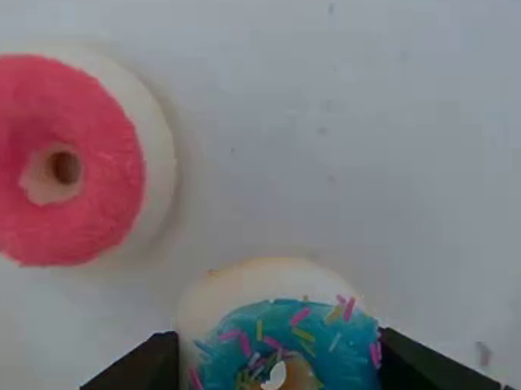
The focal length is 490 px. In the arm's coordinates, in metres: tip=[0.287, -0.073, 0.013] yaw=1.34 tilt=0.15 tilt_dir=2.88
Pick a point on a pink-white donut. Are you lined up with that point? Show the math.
Pink-white donut: at (59, 153)
Going straight down, the gripper lands at: (267, 341)
Gap right in the image ≈ -0.045 m
Gap up in the image ≈ 0.042 m
Image right, in the arm's axes = (cos(yaw), sin(yaw)) = (cos(1.34), sin(1.34)) = (0.229, 0.973)
Image up, in the arm's axes = (-sin(yaw), cos(yaw)) = (-0.973, 0.229)
Move = gap right · image right + gap up · image up = -0.045 · (0.229, 0.973) + 0.042 · (-0.973, 0.229) = (-0.051, -0.034) m
Goal = tip + move = (0.287, -0.073) + (-0.051, -0.034) = (0.236, -0.107) m
Distance to move = √((-0.051)² + (-0.034)²) = 0.061 m
Lined up (within 0.02 m)? 0.061 ≥ 0.02, so no
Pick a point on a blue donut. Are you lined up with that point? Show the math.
Blue donut: at (307, 334)
Going straight down, the gripper lands at: (267, 341)
Gap right in the image ≈ 0.006 m
Gap up in the image ≈ 0.008 m
Image right, in the arm's axes = (cos(yaw), sin(yaw)) = (cos(1.34), sin(1.34)) = (0.229, 0.973)
Image up, in the arm's axes = (-sin(yaw), cos(yaw)) = (-0.973, 0.229)
Move = gap right · image right + gap up · image up = 0.006 · (0.229, 0.973) + 0.008 · (-0.973, 0.229) = (-0.006, 0.008) m
Goal = tip + move = (0.287, -0.073) + (-0.006, 0.008) = (0.281, -0.065) m
Distance to move = √((-0.006)² + 0.008²) = 0.010 m
Lined up (within 0.02 m)? 0.010 < 0.02, so yes
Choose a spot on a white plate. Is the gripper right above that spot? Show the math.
White plate: at (435, 127)
Going straight down, the gripper lands at: (267, 341)
Gap right in the image ≈ 0.041 m
Gap up in the image ≈ 0.047 m
Image right, in the arm's axes = (cos(yaw), sin(yaw)) = (cos(1.34), sin(1.34)) = (0.229, 0.973)
Image up, in the arm's axes = (-sin(yaw), cos(yaw)) = (-0.973, 0.229)
Move = gap right · image right + gap up · image up = 0.041 · (0.229, 0.973) + 0.047 · (-0.973, 0.229) = (-0.036, 0.051) m
Goal = tip + move = (0.287, -0.073) + (-0.036, 0.051) = (0.251, -0.022) m
Distance to move = √((-0.036)² + 0.051²) = 0.062 m
Lined up (within 0.02 m)? 0.062 ≥ 0.02, so no
